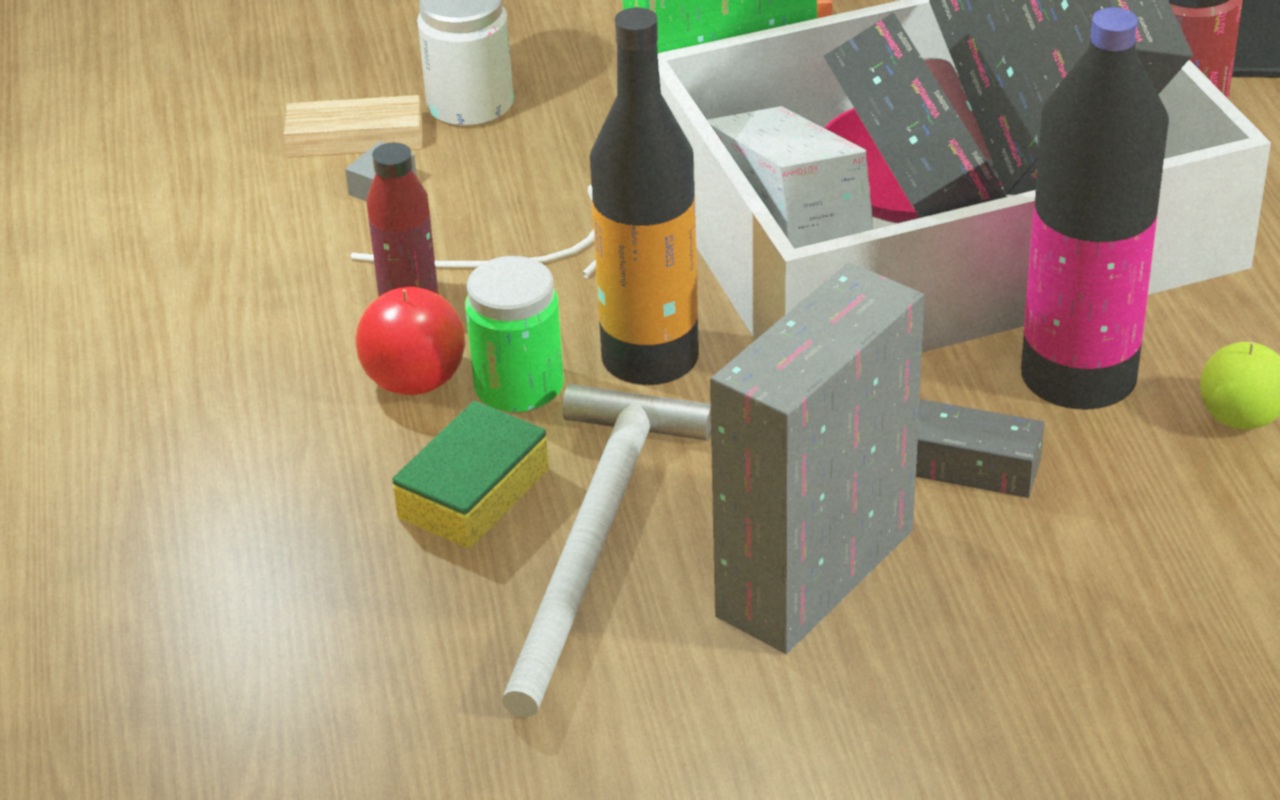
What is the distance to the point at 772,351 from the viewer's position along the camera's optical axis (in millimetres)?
1586

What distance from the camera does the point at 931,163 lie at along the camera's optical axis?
1.853m

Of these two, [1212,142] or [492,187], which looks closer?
[1212,142]

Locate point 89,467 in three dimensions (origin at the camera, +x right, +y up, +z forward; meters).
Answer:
(-0.409, -0.050, 1.848)

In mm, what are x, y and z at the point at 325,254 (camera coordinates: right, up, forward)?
(-258, 119, 2041)

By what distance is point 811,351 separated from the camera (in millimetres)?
1585

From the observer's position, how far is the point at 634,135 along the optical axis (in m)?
1.768

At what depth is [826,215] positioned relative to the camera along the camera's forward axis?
1.873 m

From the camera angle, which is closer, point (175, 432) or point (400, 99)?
point (175, 432)

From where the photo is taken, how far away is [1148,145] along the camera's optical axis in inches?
67.51

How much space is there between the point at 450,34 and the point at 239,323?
0.327 m

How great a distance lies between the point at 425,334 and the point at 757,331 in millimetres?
261

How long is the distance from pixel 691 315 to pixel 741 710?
1.183 feet

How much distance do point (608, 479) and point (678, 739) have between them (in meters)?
0.233

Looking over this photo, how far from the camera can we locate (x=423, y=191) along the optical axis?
6.311ft

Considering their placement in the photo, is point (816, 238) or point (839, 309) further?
point (816, 238)

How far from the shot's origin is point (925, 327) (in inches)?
74.88

